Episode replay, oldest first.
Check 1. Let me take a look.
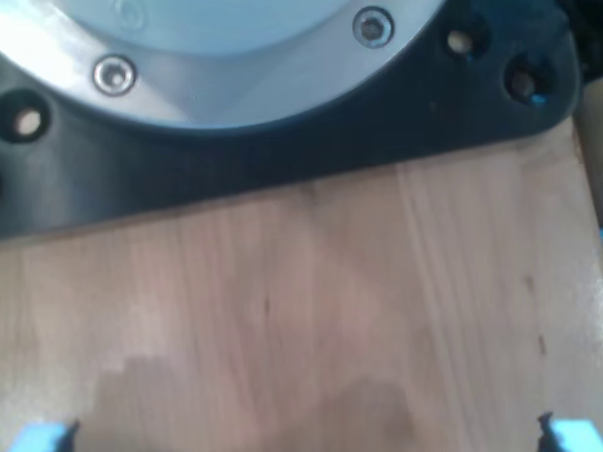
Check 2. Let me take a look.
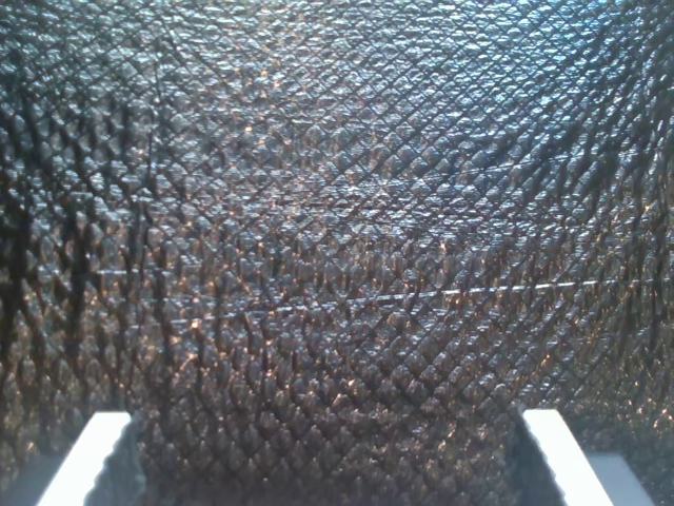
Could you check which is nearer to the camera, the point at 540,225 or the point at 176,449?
The point at 176,449 is in front.
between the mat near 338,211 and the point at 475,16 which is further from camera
The point at 475,16, I'd say.
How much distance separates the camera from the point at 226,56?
I'd estimate 315 millimetres.
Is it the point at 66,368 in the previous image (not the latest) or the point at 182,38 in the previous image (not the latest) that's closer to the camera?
The nearer one is the point at 182,38 in the previous image (not the latest).
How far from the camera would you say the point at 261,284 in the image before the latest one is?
It's 171 millimetres away.
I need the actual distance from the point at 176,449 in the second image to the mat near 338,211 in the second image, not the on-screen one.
About 122 millimetres apart.
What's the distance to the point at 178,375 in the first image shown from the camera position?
The camera is 170 millimetres from the point at 178,375 in the first image shown.
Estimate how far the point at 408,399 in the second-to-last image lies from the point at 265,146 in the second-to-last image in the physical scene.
63 millimetres or so.
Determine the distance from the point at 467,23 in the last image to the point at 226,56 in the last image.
127 millimetres or so.
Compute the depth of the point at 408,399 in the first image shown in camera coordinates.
That's 170 millimetres.
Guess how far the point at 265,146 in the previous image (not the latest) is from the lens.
Its depth is about 158 millimetres.
